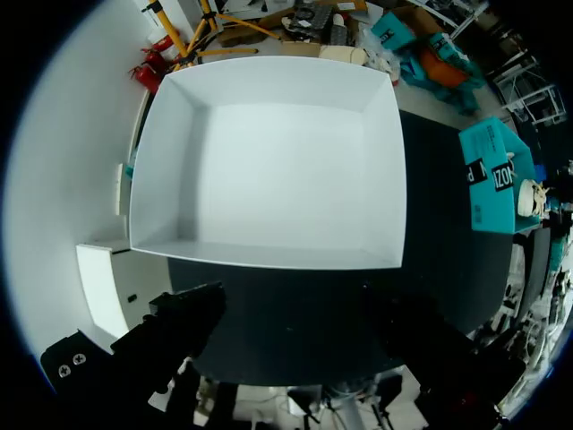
Find which of point (371, 257) and point (358, 326) lies farther from the camera. point (358, 326)
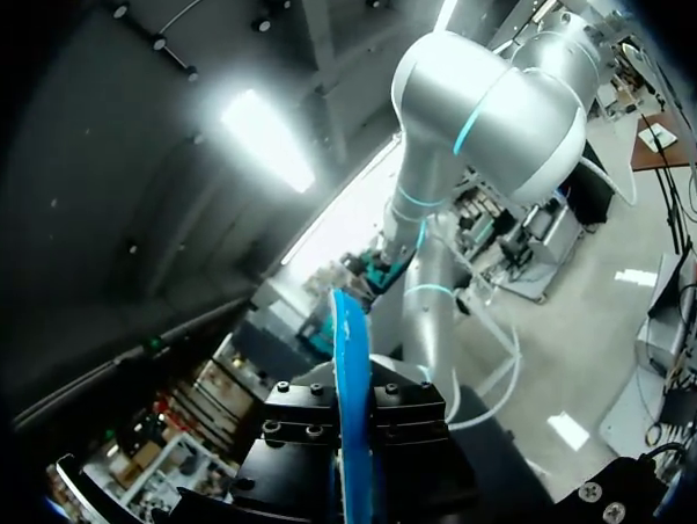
Find which of point (301, 100) and point (274, 330) lies farther from the camera. point (301, 100)
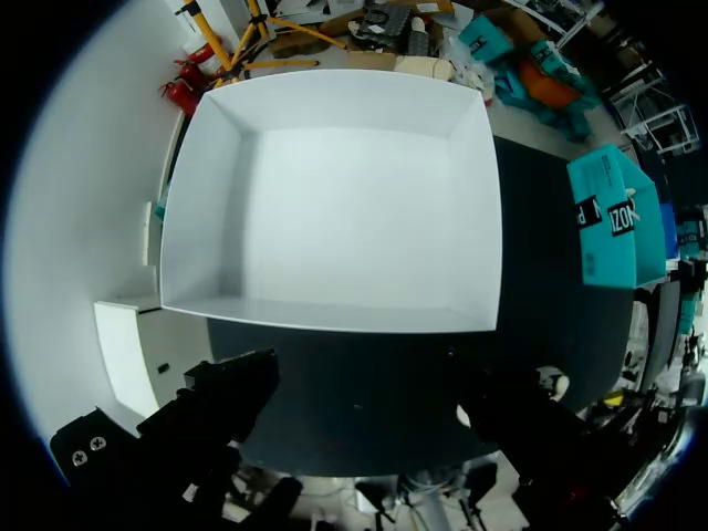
Find which of point (235, 353) and point (467, 292) lies farther from the camera. point (235, 353)
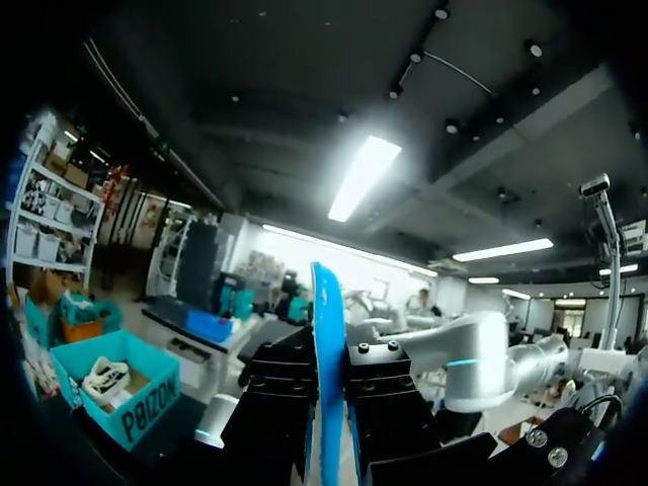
Find which of point (356, 277) and point (232, 390) lies farther from the camera. point (356, 277)
